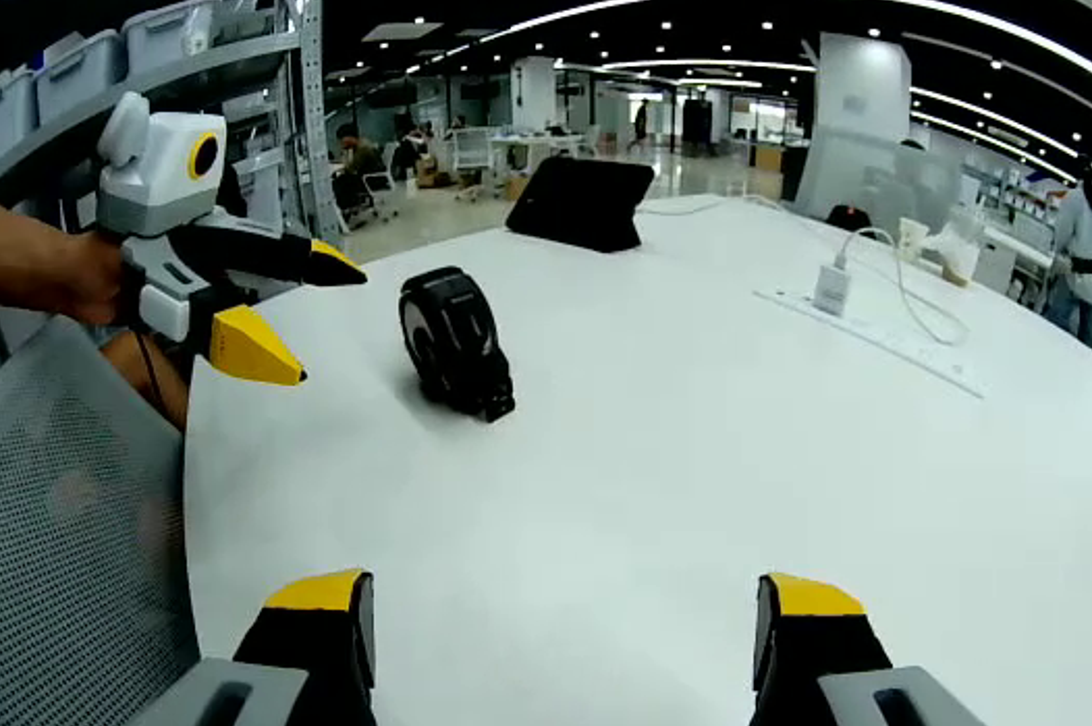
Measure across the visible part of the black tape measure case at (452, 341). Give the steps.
Real size ~ 10.1 cm
Opposite edges: (431, 273), (476, 415)
Size in the image = sqrt((476 - 431)**2 + (415 - 273)**2) = 149 px
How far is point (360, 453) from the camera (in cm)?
26.0
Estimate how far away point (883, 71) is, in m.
3.39
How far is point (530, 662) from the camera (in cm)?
15.1
